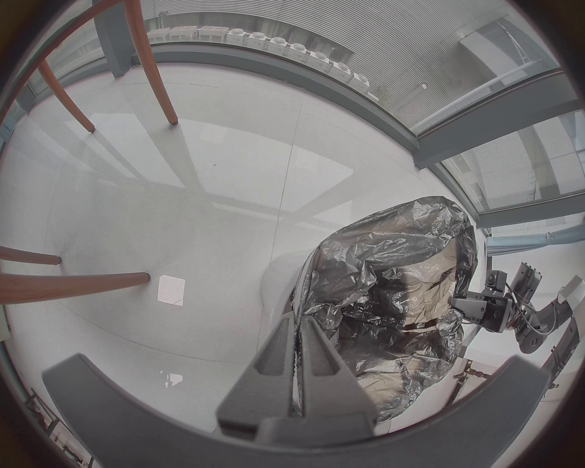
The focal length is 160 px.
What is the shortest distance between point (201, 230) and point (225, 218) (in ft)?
0.199

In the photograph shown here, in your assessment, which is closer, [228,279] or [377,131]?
[228,279]

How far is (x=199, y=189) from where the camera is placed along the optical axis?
32.8 centimetres

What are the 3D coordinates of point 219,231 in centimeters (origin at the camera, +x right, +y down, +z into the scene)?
(-16.6, -0.5, 33.9)

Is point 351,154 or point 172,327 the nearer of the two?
point 172,327

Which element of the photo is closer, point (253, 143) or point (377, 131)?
point (253, 143)

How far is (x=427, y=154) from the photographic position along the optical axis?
1.861ft

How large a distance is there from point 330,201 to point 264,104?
36.5 centimetres

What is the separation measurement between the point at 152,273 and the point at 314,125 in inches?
24.10

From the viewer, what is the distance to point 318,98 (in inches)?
18.67

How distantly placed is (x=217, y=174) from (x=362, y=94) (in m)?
0.638

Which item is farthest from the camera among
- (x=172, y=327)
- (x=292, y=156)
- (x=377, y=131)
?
(x=377, y=131)

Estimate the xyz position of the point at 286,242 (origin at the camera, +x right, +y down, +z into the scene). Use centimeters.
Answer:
(-1.7, 2.3, 38.9)

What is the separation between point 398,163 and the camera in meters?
0.588

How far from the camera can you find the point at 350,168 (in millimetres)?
479

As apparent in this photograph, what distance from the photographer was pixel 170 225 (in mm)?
302

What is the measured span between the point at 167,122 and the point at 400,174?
858mm

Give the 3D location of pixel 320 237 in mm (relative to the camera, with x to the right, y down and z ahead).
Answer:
(73, 12, 423)

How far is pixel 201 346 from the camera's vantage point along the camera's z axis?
299 mm

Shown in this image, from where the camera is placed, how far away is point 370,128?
0.550 m

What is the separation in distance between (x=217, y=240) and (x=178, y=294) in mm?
159

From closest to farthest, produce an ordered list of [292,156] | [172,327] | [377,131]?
[172,327] → [292,156] → [377,131]

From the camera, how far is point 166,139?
0.299 metres
